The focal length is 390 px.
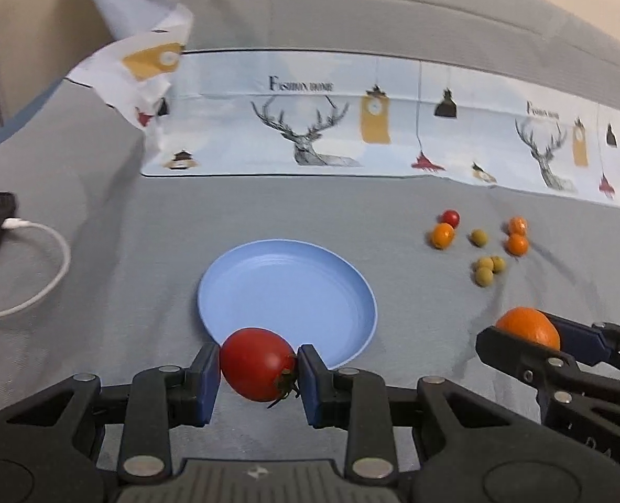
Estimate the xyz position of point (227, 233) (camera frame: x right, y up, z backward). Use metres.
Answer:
(-0.112, 0.025, -0.523)

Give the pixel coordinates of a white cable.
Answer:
(19, 308)

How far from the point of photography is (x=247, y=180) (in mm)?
627

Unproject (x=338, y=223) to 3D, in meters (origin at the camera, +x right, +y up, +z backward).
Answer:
(0.042, 0.041, -0.575)

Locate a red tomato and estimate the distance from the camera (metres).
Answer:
(257, 371), 0.133 metres

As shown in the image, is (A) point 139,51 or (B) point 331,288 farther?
(A) point 139,51

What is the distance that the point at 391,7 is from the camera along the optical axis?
0.651 m

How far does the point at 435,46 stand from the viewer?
70.0 cm

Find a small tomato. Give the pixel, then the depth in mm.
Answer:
(450, 217), 599 mm

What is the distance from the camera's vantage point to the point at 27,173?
307 mm

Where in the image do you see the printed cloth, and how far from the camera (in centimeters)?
(377,129), 77.0 centimeters

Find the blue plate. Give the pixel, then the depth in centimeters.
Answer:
[287, 291], 45.2 centimeters

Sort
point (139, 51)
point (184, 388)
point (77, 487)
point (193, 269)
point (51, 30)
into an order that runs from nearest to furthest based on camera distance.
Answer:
point (77, 487) → point (184, 388) → point (193, 269) → point (139, 51) → point (51, 30)

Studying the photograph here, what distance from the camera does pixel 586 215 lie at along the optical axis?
0.728m

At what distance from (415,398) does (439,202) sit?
23.96 inches

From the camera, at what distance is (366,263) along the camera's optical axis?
52.0cm

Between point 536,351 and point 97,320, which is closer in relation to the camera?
point 536,351

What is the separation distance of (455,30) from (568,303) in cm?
57.6

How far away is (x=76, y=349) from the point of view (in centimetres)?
30.5

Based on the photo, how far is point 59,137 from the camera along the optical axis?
37.4 centimetres

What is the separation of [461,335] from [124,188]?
0.475m

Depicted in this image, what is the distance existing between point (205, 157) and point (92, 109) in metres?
0.244

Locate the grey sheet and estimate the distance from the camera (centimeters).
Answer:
(104, 223), 40.6 centimeters
